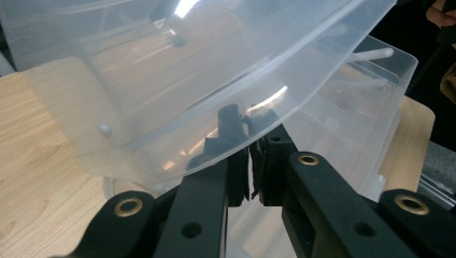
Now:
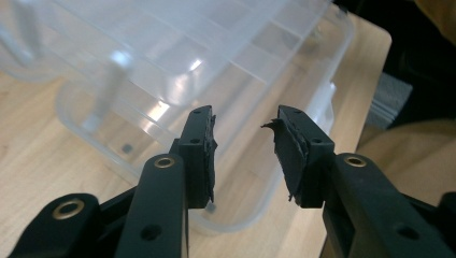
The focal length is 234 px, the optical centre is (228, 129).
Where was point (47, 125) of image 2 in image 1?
[88, 182]
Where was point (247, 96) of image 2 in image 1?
hidden
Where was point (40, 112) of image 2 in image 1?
[83, 168]
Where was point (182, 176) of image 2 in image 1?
on the gripper
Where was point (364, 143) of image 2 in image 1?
hidden
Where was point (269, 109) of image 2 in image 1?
hidden
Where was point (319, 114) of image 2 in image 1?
hidden
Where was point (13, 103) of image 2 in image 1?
[62, 157]
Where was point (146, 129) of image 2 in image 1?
hidden
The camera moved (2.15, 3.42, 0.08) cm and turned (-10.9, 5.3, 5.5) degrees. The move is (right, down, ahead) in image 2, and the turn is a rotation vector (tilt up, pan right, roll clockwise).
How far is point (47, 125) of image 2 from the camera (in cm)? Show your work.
Same point in image 1: (88, 182)
Lens distortion: small
Without the rotation = (88, 182) rotated by (10.9, -5.3, -5.5) degrees = (66, 153)
Shift in y = 153 - 125 = 28 px
Pixels from centre = 153 - 129 = 24 px
Depth = (focal length × move down - pixels from centre × move ahead) / shift = (234 × 3.42 - 24 × 0.08) / 28 = (800.28 - 1.92) / 28 = 798.36 / 28 = 28.5 cm
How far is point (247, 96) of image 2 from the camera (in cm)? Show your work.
Same point in image 1: hidden, so can't triangulate
Depth by eye ≈ 34.6 cm
